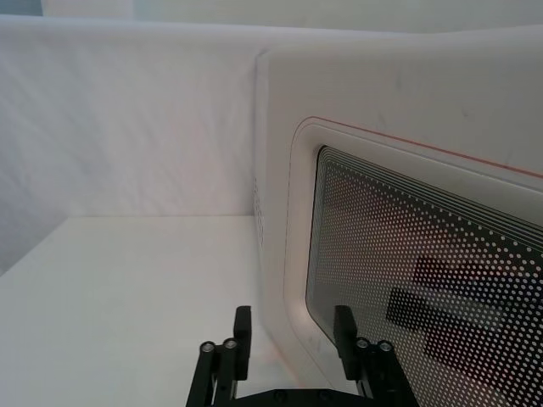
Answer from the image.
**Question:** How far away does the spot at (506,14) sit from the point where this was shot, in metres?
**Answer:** about 0.598m

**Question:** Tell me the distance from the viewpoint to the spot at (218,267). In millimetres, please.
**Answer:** about 436mm

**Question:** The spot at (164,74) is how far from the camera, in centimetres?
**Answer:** about 48.9cm

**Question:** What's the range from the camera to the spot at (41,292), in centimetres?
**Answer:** about 37.1cm

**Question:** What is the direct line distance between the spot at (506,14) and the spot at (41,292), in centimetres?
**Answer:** about 83.5cm

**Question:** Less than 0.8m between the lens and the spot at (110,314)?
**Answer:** yes

